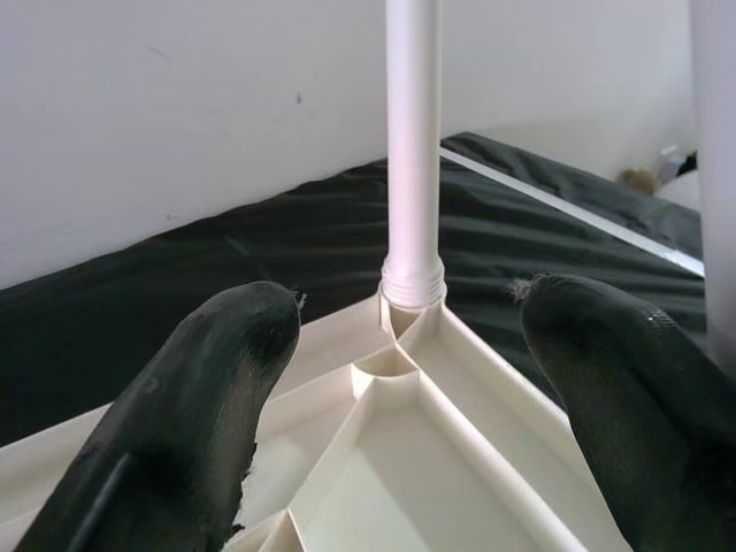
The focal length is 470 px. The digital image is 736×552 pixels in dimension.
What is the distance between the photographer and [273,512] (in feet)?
0.894

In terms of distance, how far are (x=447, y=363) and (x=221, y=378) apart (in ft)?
1.008

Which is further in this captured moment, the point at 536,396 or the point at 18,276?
the point at 18,276

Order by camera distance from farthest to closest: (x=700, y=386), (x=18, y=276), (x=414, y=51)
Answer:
1. (x=18, y=276)
2. (x=414, y=51)
3. (x=700, y=386)

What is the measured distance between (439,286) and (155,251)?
1.264 ft

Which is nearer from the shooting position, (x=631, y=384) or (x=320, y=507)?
(x=631, y=384)

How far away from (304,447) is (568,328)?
0.839ft

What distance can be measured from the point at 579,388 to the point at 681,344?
2.0 centimetres

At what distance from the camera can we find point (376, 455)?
0.307 metres

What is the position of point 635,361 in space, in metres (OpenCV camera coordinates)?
(0.038, 0.012, 0.068)

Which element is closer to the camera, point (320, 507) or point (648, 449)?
point (648, 449)

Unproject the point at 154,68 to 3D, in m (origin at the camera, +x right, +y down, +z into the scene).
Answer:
(-0.235, -0.224, 0.499)

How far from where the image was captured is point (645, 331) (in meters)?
0.069

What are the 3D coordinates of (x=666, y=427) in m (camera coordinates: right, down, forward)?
(0.039, 0.020, 0.062)

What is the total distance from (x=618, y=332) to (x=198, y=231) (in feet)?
1.942

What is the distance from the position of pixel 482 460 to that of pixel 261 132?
0.492 metres

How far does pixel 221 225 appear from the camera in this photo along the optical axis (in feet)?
2.007

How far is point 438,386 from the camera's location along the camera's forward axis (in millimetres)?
340

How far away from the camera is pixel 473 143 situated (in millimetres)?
830

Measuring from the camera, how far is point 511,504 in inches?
10.62

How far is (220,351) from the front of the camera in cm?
6.9

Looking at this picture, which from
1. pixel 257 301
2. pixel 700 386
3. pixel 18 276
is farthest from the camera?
pixel 18 276

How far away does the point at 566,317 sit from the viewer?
8.6 cm
